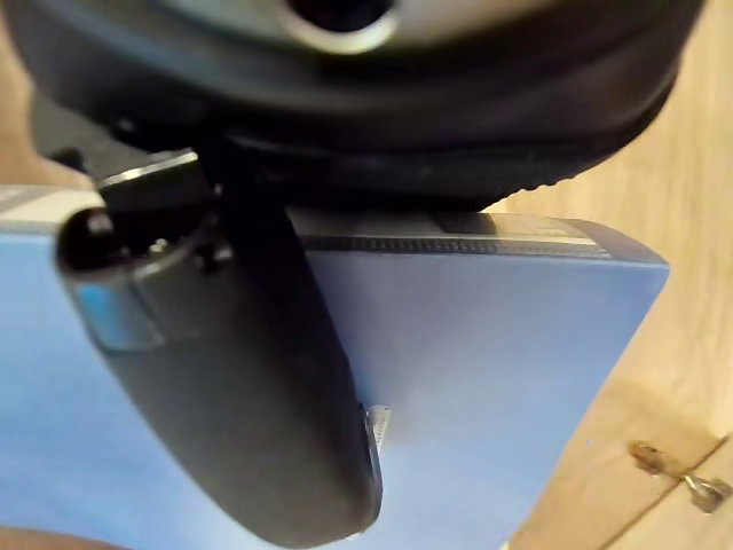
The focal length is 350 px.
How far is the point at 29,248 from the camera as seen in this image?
0.080 meters

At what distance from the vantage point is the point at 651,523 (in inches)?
14.75

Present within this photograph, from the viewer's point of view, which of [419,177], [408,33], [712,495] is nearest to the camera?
[408,33]

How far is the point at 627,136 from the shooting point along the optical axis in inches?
2.71

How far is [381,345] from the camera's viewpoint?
3.69 inches

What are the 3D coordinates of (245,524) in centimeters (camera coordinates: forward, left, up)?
(8.0, 3.0, -5.7)

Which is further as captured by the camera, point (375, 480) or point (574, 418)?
point (574, 418)

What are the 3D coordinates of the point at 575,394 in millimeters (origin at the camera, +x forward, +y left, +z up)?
(107, -62, -36)

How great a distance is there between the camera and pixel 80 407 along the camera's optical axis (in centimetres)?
10.6

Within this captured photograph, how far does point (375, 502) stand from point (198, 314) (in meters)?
0.073

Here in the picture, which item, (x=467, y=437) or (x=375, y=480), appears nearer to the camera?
(x=375, y=480)

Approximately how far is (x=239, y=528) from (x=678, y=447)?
1.801 ft

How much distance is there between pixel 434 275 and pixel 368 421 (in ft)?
0.160

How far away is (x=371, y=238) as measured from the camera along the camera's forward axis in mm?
83

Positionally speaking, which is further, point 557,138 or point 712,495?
point 712,495

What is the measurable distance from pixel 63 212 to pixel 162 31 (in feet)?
0.214

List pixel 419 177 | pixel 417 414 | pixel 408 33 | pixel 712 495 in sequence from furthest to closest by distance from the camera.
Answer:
pixel 712 495
pixel 417 414
pixel 419 177
pixel 408 33

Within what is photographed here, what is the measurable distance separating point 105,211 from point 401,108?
4.9 centimetres

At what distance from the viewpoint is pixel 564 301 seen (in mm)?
89

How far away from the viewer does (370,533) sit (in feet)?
0.487

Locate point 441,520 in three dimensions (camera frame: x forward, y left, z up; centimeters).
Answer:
(14.5, -2.8, -10.2)

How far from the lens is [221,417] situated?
6.0 cm

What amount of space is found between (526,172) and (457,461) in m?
0.102
